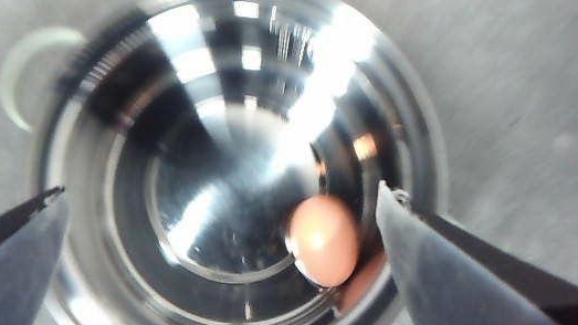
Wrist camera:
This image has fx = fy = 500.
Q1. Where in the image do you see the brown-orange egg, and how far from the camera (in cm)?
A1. (324, 241), 31.1 cm

